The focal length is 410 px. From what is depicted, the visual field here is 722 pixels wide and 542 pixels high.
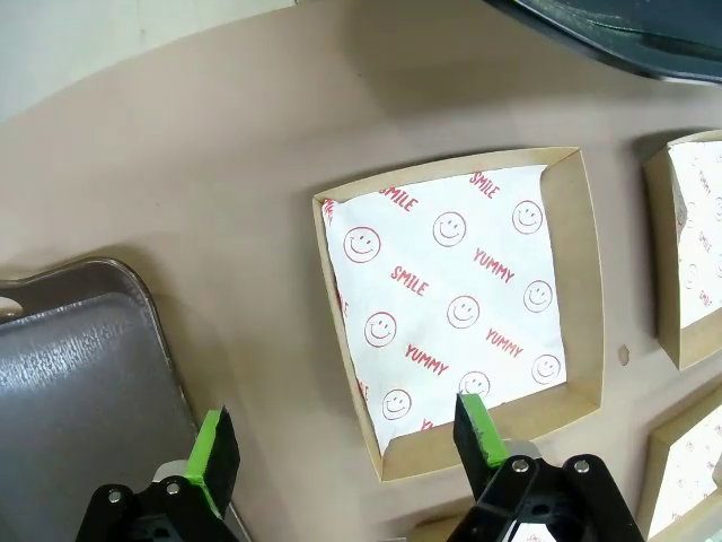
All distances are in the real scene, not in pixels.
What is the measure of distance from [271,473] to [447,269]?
0.506ft

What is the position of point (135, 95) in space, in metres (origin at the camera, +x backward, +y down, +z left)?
(-0.183, -0.098, 0.117)

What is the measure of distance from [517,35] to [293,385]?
0.772 feet

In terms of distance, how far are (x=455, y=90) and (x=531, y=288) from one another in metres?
0.115

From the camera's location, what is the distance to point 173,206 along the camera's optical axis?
19.3cm

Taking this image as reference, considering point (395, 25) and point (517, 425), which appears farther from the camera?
point (517, 425)

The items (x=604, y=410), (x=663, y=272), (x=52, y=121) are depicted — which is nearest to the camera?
(x=52, y=121)

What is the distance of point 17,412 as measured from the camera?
197 mm

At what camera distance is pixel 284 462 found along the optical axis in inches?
8.63

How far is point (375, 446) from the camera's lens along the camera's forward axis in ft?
0.675

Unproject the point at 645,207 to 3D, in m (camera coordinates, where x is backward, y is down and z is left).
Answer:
(-0.214, -0.046, -0.189)

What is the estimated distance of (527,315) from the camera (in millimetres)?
214

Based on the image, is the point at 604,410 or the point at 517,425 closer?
the point at 517,425

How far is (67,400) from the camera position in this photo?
0.653 feet

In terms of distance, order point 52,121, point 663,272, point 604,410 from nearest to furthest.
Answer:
point 52,121, point 663,272, point 604,410

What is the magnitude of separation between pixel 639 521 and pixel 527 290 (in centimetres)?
26.6

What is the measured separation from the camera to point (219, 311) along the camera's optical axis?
20.3cm

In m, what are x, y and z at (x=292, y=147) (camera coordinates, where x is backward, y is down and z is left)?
(-0.194, -0.065, 0.030)

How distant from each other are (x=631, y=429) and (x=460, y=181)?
228 millimetres

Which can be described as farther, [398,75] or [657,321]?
[657,321]

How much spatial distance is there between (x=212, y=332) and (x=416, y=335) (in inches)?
4.21

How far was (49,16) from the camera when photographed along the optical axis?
0.167 metres

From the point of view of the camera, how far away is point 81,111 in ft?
0.591
